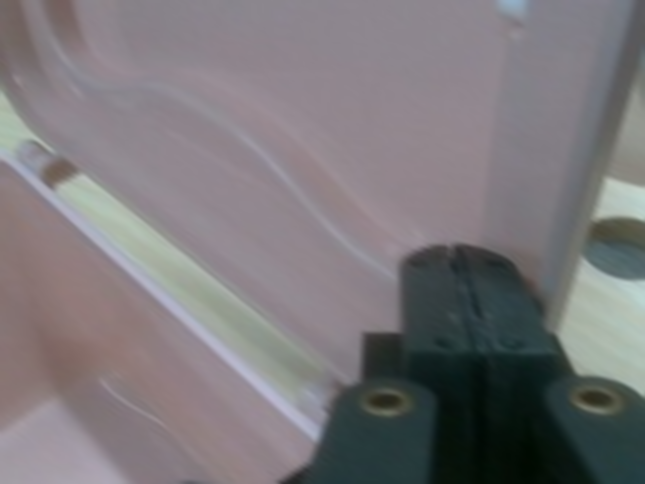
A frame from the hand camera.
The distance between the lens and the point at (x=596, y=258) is thirty-three centimetres.
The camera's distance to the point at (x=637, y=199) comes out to thirty-five centimetres.
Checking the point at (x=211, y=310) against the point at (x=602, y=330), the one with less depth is the point at (x=602, y=330).
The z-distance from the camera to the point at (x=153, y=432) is twenty-eight centimetres.
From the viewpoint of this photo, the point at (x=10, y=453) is twenty-nine centimetres away.
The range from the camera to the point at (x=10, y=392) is twenty-nine centimetres.
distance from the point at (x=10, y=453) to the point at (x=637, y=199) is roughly thirty-four centimetres
